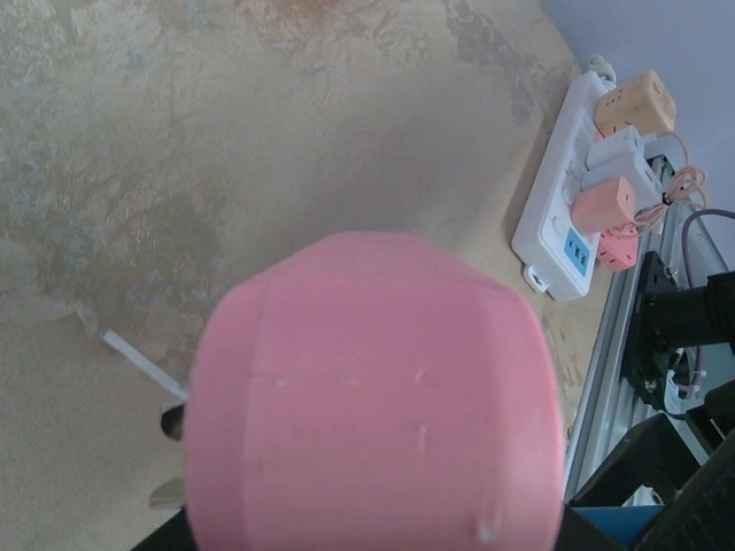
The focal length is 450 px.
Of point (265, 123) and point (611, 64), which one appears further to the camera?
point (611, 64)

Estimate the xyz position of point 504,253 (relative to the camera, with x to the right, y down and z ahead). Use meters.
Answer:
(0.114, -0.020, 0.376)

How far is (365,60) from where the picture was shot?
330mm

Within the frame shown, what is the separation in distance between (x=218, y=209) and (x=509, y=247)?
249 millimetres

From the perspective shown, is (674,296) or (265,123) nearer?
(265,123)

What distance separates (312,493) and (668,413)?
51.7cm

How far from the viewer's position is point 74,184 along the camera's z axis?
0.638 feet

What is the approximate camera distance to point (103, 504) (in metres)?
0.174

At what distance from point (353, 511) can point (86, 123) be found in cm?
21.8

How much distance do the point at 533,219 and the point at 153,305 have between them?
0.303 metres

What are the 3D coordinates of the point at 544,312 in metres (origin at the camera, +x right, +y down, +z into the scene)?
(0.154, 0.031, 0.392)

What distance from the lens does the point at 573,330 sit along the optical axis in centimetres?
41.4

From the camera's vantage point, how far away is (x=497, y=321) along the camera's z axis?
6.7cm

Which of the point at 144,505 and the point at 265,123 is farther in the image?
the point at 265,123

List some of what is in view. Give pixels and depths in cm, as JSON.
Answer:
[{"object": "socket", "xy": [548, 191], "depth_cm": 39.4}]

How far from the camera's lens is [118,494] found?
0.178 meters

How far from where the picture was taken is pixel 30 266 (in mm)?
178

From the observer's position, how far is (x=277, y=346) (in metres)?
0.063
